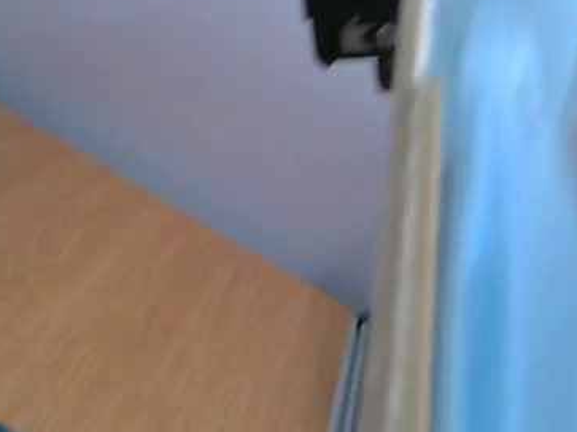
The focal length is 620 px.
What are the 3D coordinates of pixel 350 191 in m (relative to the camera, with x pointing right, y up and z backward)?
(0.078, 0.031, -0.789)

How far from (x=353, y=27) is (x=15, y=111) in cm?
71.0

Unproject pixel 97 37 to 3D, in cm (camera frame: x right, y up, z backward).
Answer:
(-23.7, 22.2, -77.3)

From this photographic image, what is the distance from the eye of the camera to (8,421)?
44.9cm

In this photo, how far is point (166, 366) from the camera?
56.8 cm

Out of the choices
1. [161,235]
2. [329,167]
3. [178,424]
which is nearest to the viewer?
[178,424]

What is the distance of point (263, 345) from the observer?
2.156 feet

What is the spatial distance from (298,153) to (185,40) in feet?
0.634

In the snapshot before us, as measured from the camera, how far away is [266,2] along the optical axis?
71.8 cm

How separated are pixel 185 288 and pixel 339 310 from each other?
0.212 m

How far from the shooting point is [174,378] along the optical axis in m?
0.560

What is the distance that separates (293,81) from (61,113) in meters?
0.315

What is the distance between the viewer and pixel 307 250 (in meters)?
0.829

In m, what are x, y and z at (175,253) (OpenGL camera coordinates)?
(-0.130, -0.043, -0.716)

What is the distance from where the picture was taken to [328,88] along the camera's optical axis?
29.28 inches

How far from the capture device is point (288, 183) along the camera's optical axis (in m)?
0.798

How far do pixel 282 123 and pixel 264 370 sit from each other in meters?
0.307

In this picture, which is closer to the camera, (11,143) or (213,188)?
(11,143)

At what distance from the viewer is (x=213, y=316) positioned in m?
0.655

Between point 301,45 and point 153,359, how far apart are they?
15.53 inches

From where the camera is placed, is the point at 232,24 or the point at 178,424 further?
the point at 232,24

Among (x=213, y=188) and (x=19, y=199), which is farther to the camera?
(x=213, y=188)

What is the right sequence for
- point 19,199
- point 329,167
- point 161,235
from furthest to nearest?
1. point 329,167
2. point 161,235
3. point 19,199
